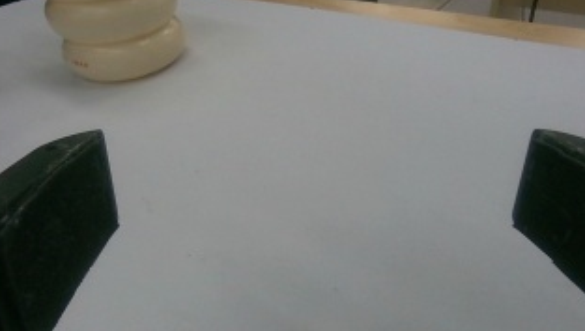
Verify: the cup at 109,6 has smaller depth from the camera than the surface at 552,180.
Nope
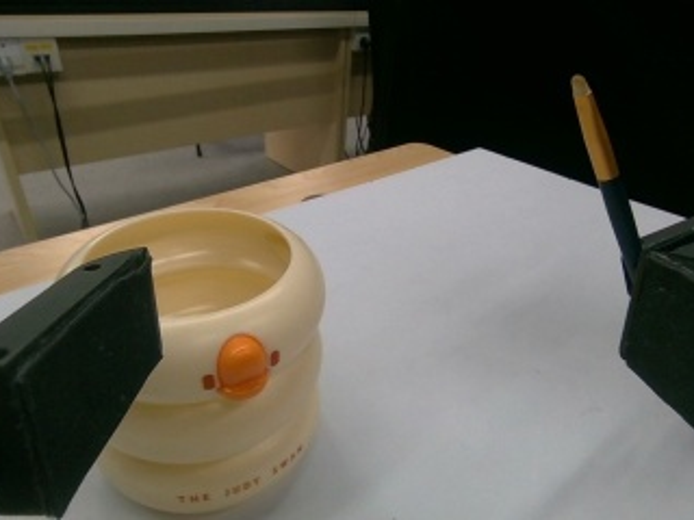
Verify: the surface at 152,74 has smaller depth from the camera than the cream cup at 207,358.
Nope
